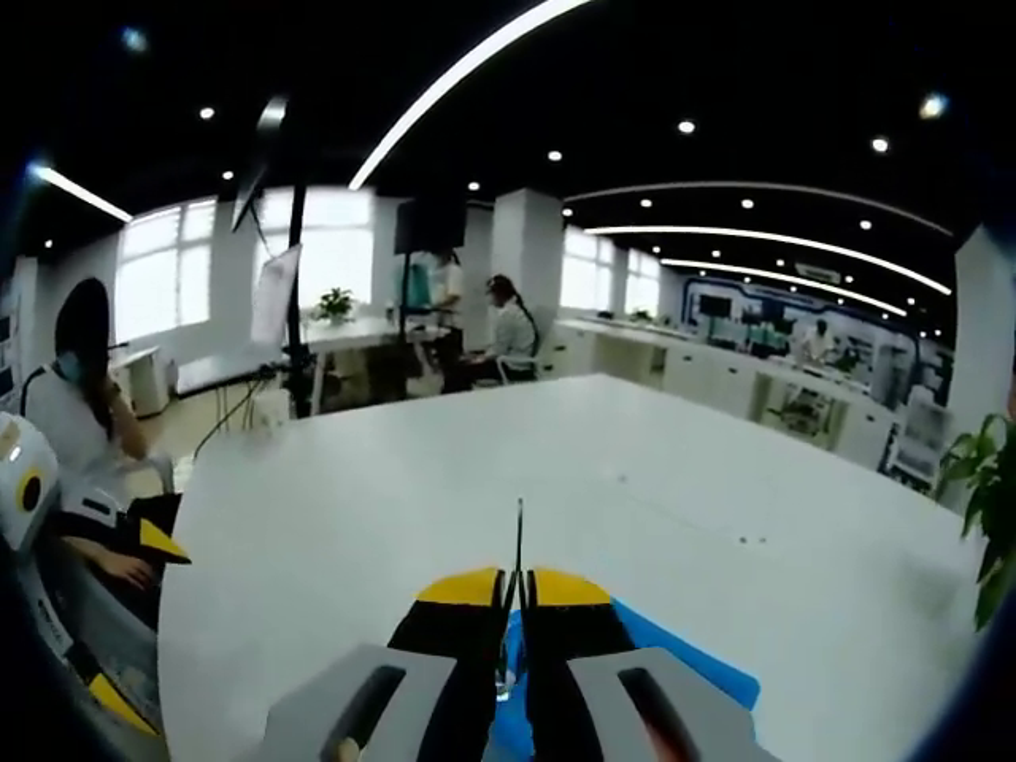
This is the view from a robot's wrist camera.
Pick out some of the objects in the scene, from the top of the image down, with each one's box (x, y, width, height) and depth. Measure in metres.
1. black monitor: [395, 194, 70, 60]; 1.590 m
2. blue cloth: [394, 262, 38, 46]; 1.709 m
3. green potted plant: [316, 287, 36, 37]; 2.687 m
4. black monitor: [698, 294, 34, 24]; 4.650 m
5. black monitor: [762, 298, 22, 26]; 4.081 m
6. white cabinet: [549, 325, 48, 53]; 3.399 m
7. white cabinet: [664, 346, 52, 59]; 2.359 m
8. white cabinet: [711, 360, 46, 59]; 2.072 m

